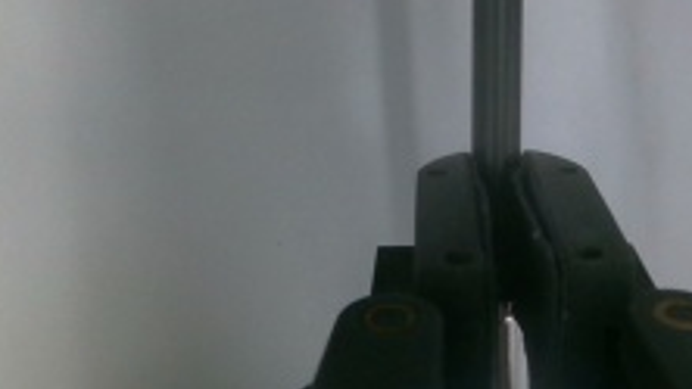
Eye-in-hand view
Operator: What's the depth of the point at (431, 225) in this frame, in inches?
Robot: Approx. 3.2in.
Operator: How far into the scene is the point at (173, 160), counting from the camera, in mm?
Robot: Approx. 170mm.
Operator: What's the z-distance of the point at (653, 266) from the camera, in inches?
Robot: Approx. 6.2in.
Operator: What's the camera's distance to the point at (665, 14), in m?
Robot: Approx. 0.156m.
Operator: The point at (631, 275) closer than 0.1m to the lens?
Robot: Yes.
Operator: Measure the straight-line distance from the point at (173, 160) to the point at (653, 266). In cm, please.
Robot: Approx. 11.9cm.
